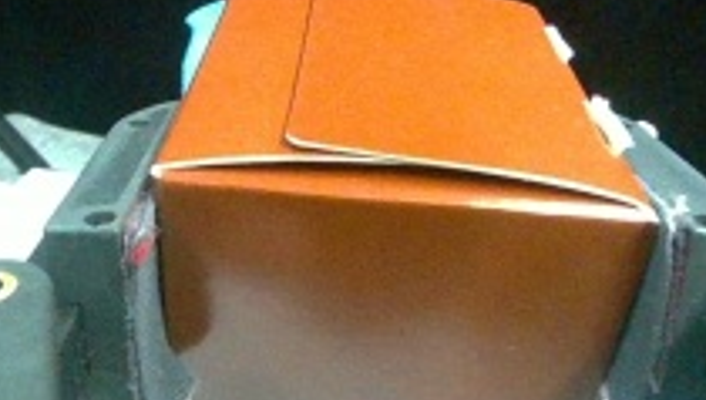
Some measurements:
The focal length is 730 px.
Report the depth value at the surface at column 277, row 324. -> 86 millimeters
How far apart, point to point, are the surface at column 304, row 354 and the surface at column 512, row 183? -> 31 millimeters
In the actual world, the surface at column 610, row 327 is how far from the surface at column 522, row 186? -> 20 millimeters
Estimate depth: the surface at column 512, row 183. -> 81 millimeters
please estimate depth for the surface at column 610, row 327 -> 87 millimeters
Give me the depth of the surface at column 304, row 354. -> 88 millimeters
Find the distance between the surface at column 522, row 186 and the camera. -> 81 millimeters
